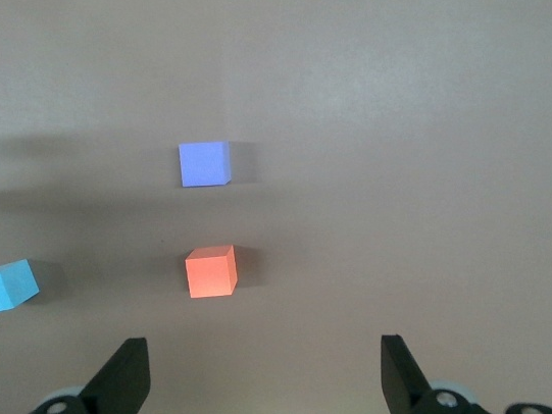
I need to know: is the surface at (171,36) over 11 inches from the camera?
yes
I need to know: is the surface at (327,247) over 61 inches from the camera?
no
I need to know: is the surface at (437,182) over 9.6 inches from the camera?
yes
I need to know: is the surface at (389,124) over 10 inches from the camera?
yes
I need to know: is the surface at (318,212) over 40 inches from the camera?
no
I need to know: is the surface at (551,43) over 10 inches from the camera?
yes
